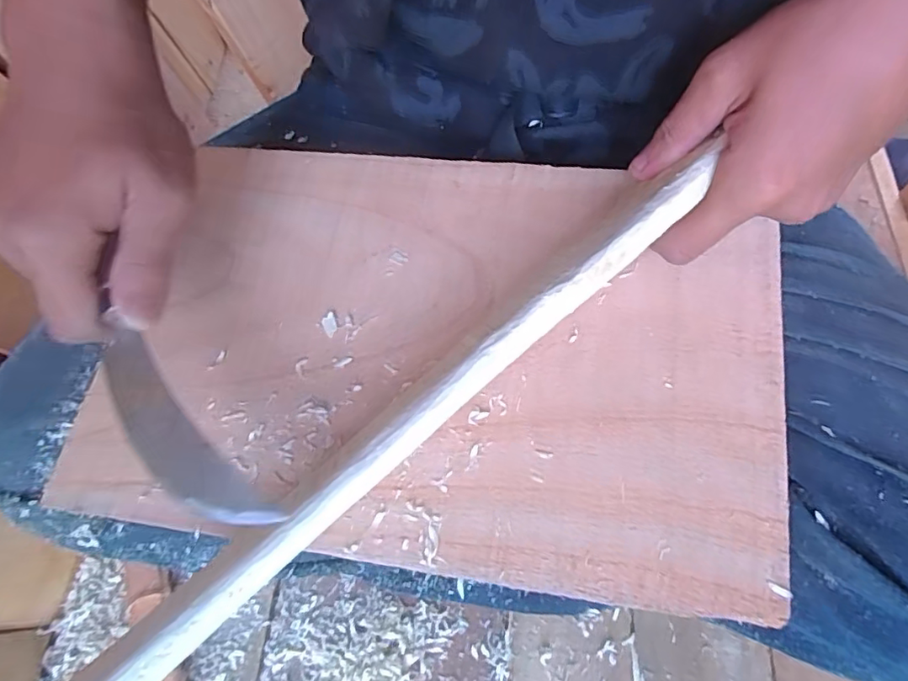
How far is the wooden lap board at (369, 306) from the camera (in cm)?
26.5
